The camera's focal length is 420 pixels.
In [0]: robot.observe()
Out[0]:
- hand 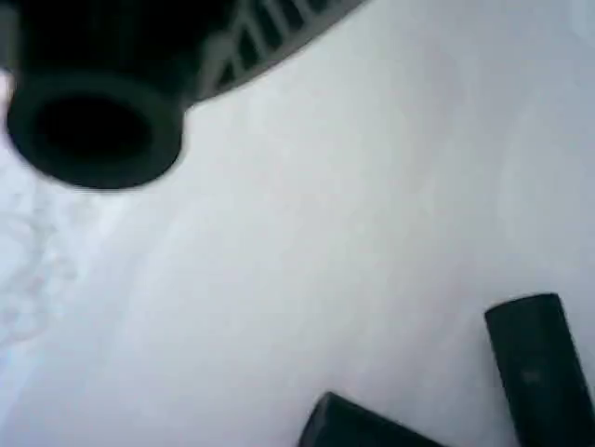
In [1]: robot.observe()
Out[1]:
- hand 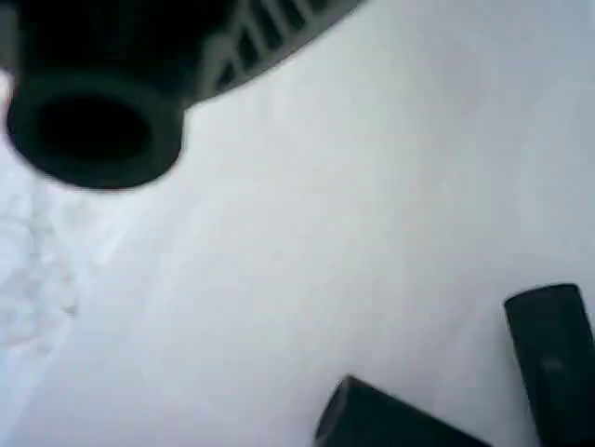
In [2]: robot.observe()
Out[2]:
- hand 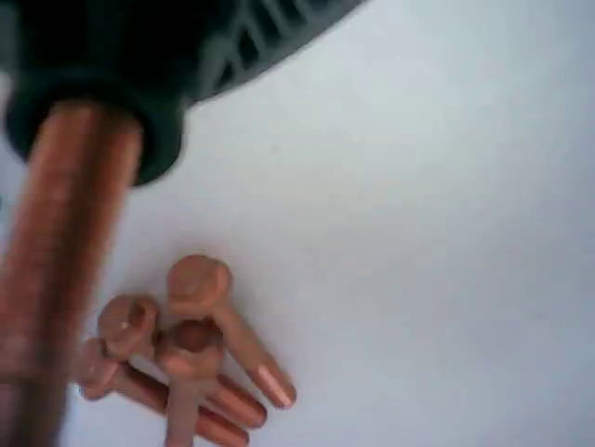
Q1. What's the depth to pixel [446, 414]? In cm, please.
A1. 19.6

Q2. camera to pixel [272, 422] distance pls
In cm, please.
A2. 20.2

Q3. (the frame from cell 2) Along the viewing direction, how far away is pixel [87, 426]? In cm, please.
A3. 21.2

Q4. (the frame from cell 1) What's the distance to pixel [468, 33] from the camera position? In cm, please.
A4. 20.2

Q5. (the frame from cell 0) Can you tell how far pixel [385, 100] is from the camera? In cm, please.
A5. 21.4

